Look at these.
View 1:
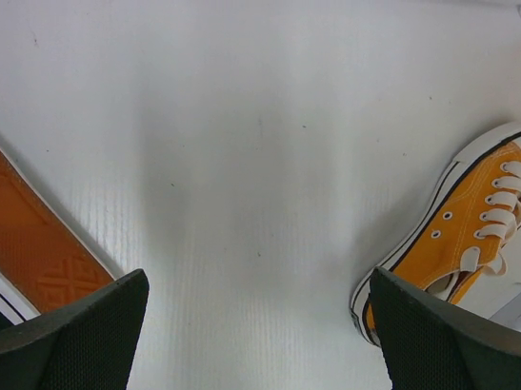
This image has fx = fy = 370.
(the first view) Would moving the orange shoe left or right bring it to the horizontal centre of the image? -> left
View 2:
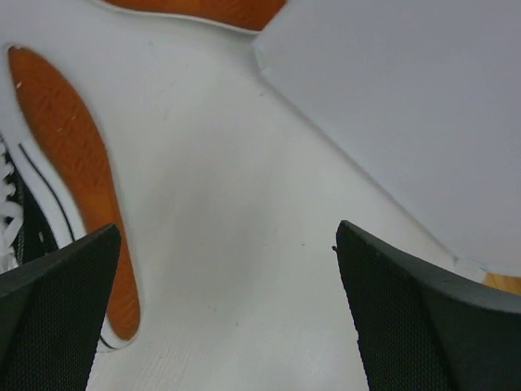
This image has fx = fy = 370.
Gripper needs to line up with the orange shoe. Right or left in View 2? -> left
